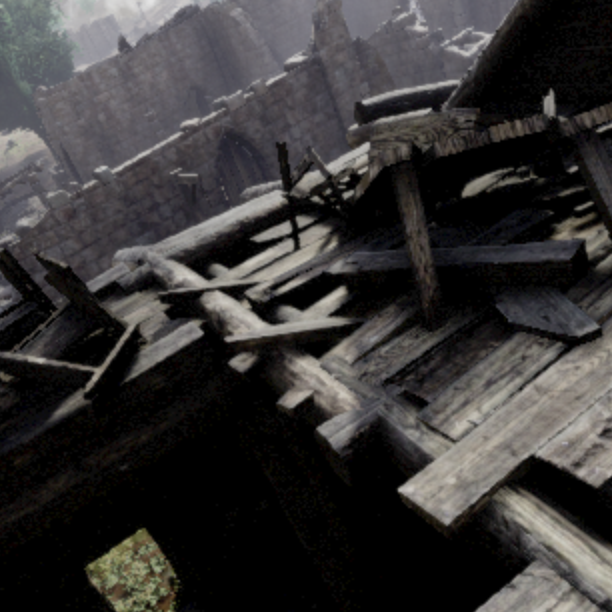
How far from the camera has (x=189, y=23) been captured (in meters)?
39.3

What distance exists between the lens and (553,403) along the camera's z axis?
3.28m

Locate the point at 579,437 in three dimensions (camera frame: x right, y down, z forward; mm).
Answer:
(1329, 637, 2998)

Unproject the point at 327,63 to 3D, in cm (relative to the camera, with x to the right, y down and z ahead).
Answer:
(72, -734, 2154)

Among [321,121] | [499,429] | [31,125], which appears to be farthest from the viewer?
[31,125]

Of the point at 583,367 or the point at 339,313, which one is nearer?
the point at 583,367

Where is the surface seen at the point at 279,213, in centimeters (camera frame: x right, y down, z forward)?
(-30, -106, 798)

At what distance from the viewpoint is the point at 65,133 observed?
3645cm

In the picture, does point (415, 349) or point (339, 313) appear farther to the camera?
point (339, 313)

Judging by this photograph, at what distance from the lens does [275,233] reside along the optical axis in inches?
302

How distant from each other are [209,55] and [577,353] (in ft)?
131

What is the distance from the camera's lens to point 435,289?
4.34 metres

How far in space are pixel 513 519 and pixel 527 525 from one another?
0.25 feet

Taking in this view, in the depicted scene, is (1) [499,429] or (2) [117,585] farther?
(2) [117,585]

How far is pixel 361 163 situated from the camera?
8374 mm

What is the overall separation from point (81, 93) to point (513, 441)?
37.9 meters

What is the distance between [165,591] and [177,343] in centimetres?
724

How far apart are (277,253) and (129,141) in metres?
33.8

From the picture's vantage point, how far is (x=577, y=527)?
2704mm

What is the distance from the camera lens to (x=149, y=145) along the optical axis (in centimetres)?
3909

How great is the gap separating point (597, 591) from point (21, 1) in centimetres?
6527

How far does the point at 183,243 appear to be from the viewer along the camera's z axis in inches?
312

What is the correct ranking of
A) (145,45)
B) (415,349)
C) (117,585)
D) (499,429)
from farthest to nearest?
1. (145,45)
2. (117,585)
3. (415,349)
4. (499,429)
